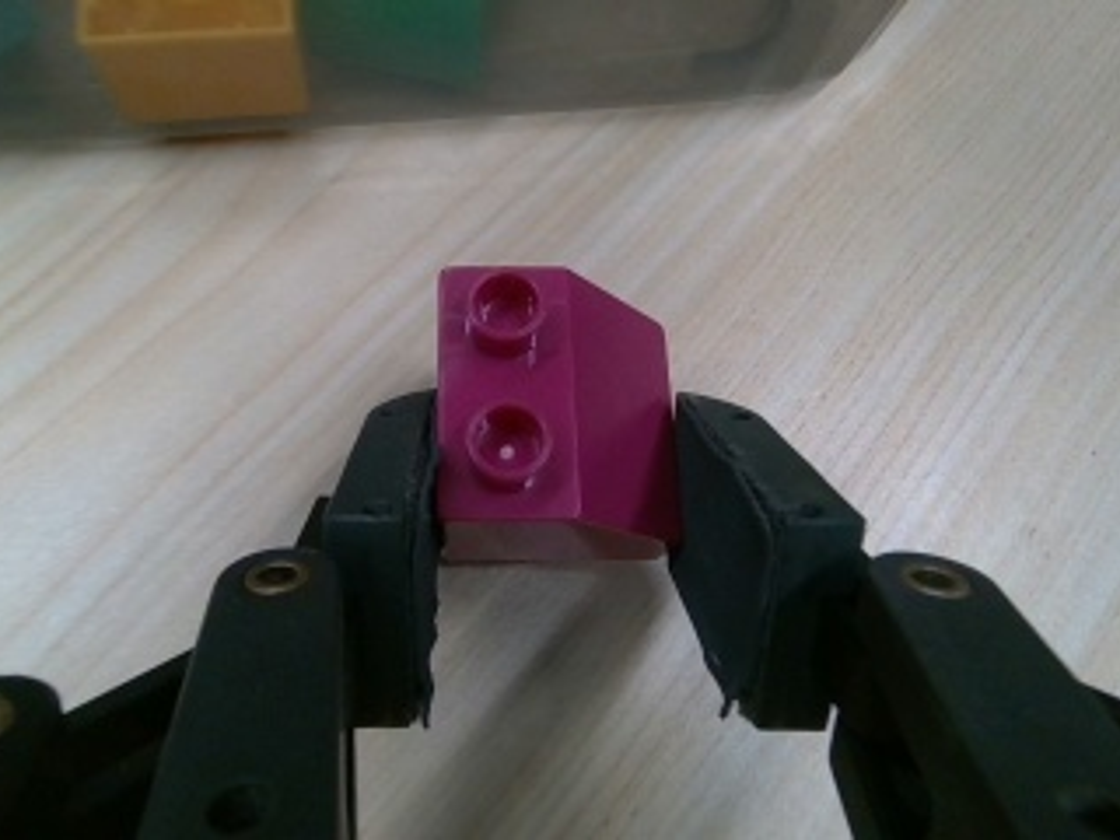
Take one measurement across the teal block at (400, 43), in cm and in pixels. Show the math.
Real size ≈ 2.8 cm
Opposite edges: (309, 43), (481, 43)
Apparent size = 481 − 309 = 172 px
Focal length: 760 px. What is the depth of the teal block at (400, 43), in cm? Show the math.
Distance = focal length × real size / apparent size = 760 × 2.8 / 172 = 12.4 cm
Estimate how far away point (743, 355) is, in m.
0.13
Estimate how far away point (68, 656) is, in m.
0.11
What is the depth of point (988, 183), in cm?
14.5
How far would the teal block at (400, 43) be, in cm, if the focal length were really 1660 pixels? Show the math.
Distance = focal length × real size / apparent size = 1660 × 2.8 / 172 = 27.0 cm
